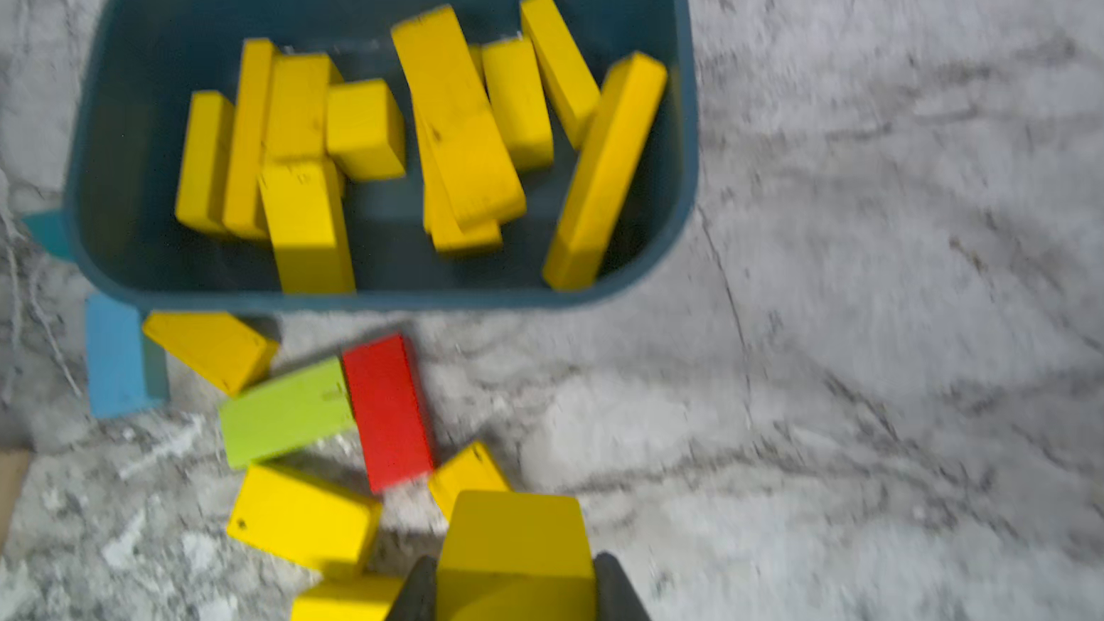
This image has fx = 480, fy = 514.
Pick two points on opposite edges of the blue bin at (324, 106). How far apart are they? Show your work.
True span ≈ 24.5 cm
Opposite edges: (77, 112), (696, 99)
Apparent span = sqrt((696 - 77)^2 + (112 - 99)^2) = 619 px
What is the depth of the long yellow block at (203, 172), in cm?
21.9
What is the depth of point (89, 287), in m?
0.256
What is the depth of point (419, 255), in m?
0.239
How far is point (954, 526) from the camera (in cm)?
19.9
